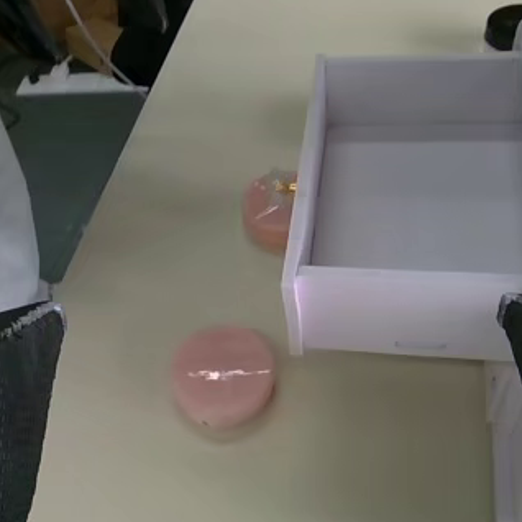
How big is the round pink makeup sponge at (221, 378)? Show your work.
Real size ≈ 5.2 cm
Opposite edges: (173, 378), (274, 378)
Size in the image = 274 − 173 = 101 px
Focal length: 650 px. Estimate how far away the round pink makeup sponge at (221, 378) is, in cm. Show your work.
Distance from the camera = focal length × real size ÷ size in the image = 650 × 5.2 ÷ 101 = 33.5 cm
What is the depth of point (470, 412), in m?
0.308
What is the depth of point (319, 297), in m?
0.246
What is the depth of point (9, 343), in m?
0.078
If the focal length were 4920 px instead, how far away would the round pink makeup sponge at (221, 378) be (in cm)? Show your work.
Distance from the camera = focal length × real size ÷ size in the image = 4920 × 5.2 ÷ 101 = 253.3 cm
